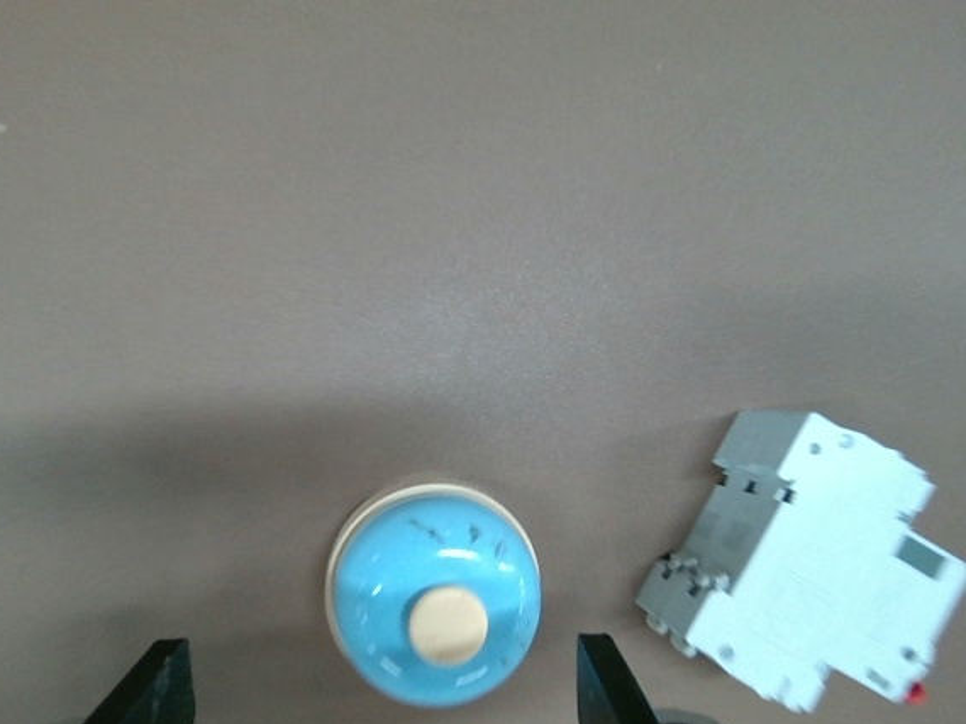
how far do my fingers have to go to hit the white circuit breaker located at (805, 562), each way
Measure in centimetres.
=> right: 11.6 cm, up: 1.5 cm, forward: 1.8 cm
